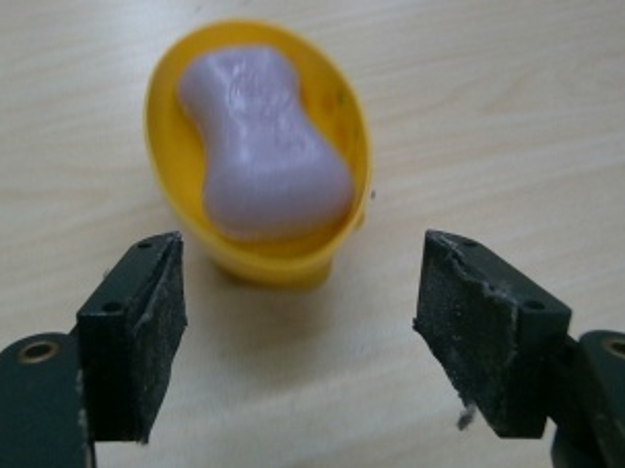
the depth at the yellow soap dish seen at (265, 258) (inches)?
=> 5.7
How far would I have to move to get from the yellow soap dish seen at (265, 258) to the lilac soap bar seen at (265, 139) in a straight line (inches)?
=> 1.5
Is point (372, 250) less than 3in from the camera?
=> No.
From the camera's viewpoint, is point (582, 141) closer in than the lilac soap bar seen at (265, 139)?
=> No.
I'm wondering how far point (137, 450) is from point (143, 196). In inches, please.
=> 4.3
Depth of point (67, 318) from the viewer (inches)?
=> 6.5
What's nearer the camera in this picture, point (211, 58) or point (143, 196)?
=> point (211, 58)
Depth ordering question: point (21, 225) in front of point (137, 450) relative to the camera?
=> No.
